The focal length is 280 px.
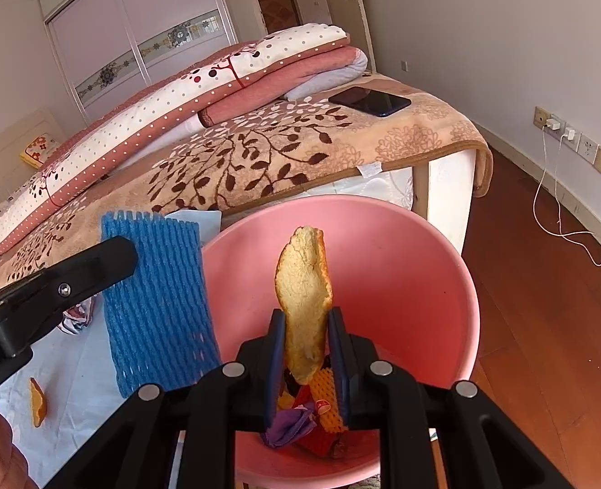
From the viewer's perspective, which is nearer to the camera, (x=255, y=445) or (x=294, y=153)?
(x=255, y=445)

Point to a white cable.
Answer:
(561,234)

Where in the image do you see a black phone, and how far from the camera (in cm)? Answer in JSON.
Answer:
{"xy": [369, 101], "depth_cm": 42.3}

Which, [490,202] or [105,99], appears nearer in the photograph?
[490,202]

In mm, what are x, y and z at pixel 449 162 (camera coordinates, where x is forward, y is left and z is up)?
(375, -228, 127)

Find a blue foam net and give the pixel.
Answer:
(156, 302)

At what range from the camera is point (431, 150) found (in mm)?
351

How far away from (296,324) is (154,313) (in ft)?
0.22

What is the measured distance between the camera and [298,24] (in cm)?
257.2

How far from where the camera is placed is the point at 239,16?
6.739 ft

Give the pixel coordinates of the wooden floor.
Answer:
[559,325]

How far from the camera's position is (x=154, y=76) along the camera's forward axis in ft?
6.45

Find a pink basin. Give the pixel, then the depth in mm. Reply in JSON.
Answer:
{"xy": [423, 266], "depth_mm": 196}

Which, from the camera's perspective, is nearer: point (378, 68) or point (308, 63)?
point (308, 63)

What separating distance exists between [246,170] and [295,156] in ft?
0.24

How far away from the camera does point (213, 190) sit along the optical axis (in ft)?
1.26

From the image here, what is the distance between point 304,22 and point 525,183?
305.5 cm

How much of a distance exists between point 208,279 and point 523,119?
4.380 ft

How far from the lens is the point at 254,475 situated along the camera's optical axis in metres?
0.10

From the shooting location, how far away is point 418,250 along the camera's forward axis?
0.647ft

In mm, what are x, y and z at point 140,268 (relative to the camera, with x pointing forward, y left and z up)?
(115, 74, -11)

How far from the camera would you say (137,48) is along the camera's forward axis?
5.686 feet
